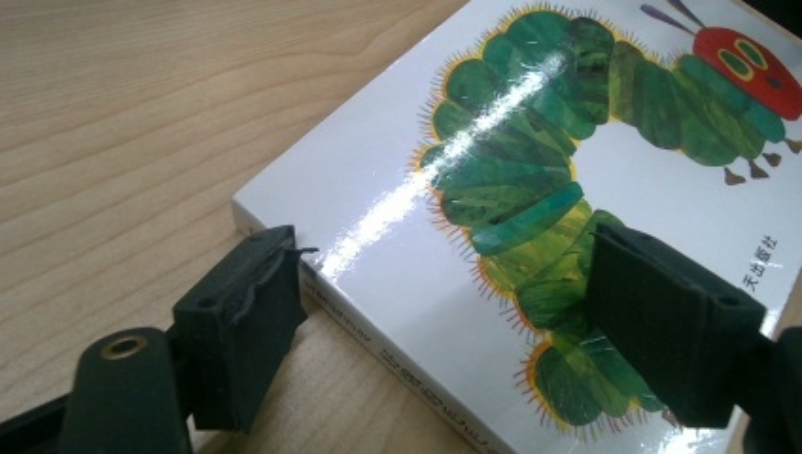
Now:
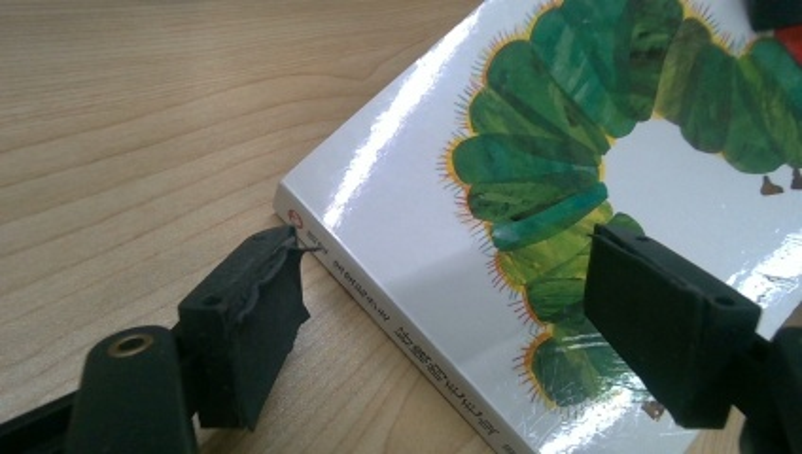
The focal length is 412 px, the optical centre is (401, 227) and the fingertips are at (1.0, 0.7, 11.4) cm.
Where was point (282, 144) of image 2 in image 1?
[267, 130]
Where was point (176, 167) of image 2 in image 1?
[153, 163]
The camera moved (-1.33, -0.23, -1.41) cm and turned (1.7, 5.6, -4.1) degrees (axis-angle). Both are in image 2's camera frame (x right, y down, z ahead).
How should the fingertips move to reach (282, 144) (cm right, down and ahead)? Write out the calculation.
In image 1: (267, 130)
Lens distortion: small
With the camera's turn undone = (267, 130) rotated by (-1.7, -5.6, 4.1) degrees = (229, 128)
Shift in x = 229 - 282 = -53 px
Pixels from centre = 229 - 401 = -172 px
Depth = (focal length * move right - pixels from centre * move ahead) / shift = (412 * (-1.33) - (-172) * (-1.41)) / (-53) = (-547.96 - 242.52) / (-53) = -790.48 / (-53) = 14.9 cm
Right of the camera = (x - centre x) * depth / focal length = (282 - 401) * 14.9 / 412 = -4.3 cm
Down from the camera = (y - centre y) * depth / focal length = (144 - 227) * 14.9 / 412 = -3.0 cm
From the fingertips = (right, down, depth) - fingertips = (-4.3, -3.0, 14.9) - (1.0, 0.7, 11.4) = (-5.3, -3.7, 3.5) cm
Between the fingers? no
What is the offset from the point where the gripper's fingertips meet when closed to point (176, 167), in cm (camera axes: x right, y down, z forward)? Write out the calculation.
In image 1: (153, 163)
Lens distortion: small
With the camera's turn undone = (153, 163) rotated by (-1.7, -5.6, 4.1) degrees = (101, 151)
Shift in x = 101 - 176 = -75 px
Pixels from centre = 101 - 401 = -300 px
Depth = (focal length * move right - pixels from centre * move ahead) / shift = (412 * (-1.33) - (-300) * (-1.41)) / (-75) = (-547.96 - 423) / (-75) = -970.96 / (-75) = 12.9 cm
Right of the camera = (x - centre x) * depth / focal length = (176 - 401) * 12.9 / 412 = -7.0 cm
Down from the camera = (y - centre y) * depth / focal length = (167 - 227) * 12.9 / 412 = -1.9 cm
From the fingertips = (right, down, depth) - fingertips = (-7.0, -1.9, 12.9) - (1.0, 0.7, 11.4) = (-8.0, -2.6, 1.5) cm
Between the fingers? no
